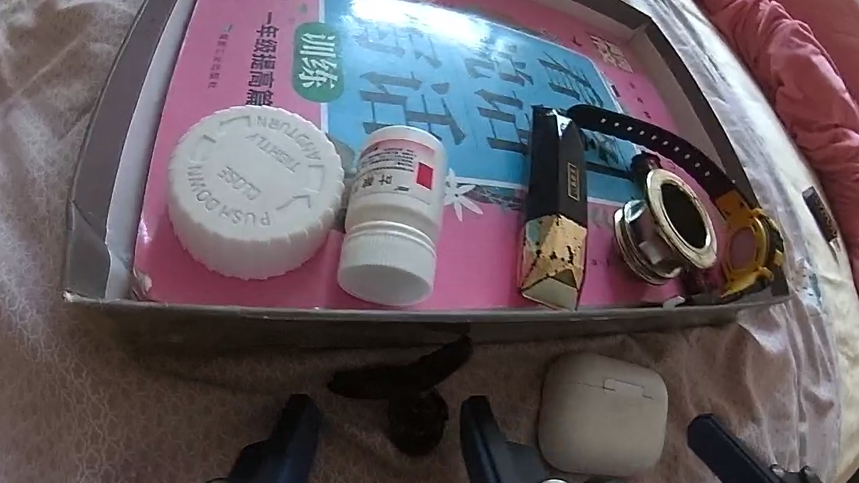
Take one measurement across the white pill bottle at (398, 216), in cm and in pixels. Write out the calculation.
Actual size ≈ 2.6 cm
Opposite edges: (345, 209), (442, 222)
Size in pixels = √((442 − 345)² + (222 − 209)²) = 98 px
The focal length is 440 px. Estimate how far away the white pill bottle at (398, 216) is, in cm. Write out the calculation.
Distance from the camera = focal length × actual size ÷ size in pixels = 440 × 2.6 ÷ 98 = 11.7 cm
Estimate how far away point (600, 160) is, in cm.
18.9
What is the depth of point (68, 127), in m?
0.118
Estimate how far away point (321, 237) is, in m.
0.115
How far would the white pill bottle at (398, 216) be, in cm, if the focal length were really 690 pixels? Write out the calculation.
Distance from the camera = focal length × actual size ÷ size in pixels = 690 × 2.6 ÷ 98 = 18.3 cm
